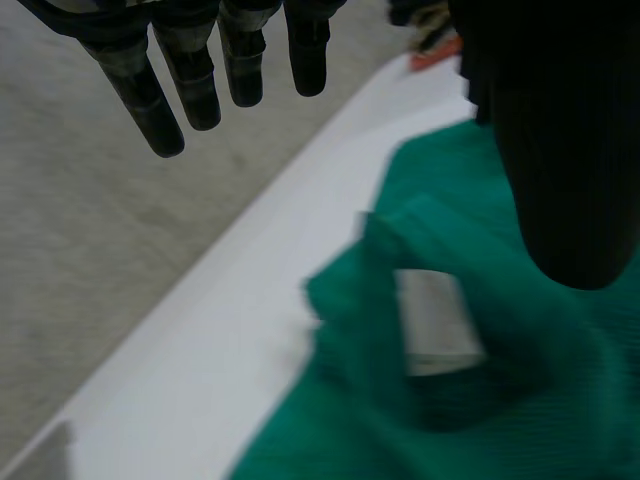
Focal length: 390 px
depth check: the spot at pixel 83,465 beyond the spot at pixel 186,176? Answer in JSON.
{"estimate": false}
